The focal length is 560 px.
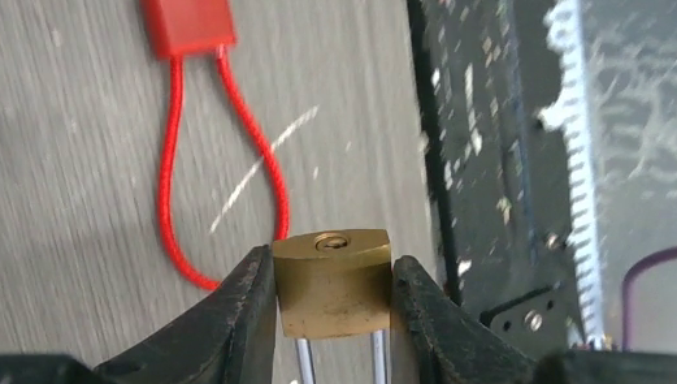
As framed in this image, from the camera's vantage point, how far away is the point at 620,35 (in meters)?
0.39

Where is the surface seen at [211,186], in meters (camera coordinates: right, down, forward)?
(-0.058, -0.002, 0.256)

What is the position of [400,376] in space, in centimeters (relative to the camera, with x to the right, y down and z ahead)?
(1.3, 3.9, 11.8)

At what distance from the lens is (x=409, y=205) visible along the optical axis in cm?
31.4

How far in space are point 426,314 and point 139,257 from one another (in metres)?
0.18

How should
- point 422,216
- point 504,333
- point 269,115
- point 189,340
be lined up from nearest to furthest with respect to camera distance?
point 189,340 → point 269,115 → point 422,216 → point 504,333

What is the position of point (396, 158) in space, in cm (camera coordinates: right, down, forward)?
(3.2, -1.8, 30.7)

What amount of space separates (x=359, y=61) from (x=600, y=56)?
0.628 ft

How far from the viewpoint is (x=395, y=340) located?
13.0 cm

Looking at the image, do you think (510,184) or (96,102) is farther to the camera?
(510,184)

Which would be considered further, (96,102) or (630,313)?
(630,313)

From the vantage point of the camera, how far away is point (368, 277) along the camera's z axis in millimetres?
137

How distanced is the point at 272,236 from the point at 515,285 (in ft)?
0.57

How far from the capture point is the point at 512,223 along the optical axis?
1.157 ft

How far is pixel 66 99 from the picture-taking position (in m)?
0.22

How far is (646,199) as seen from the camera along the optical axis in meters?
0.42

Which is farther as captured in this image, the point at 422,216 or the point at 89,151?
the point at 422,216

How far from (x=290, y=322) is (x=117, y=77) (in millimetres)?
144

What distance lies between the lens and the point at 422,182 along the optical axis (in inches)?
12.47

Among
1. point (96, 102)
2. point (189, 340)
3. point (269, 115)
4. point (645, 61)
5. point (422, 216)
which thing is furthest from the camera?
point (645, 61)

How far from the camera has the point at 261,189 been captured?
26.8 centimetres

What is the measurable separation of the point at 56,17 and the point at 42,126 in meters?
0.04

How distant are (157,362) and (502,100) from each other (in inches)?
11.93
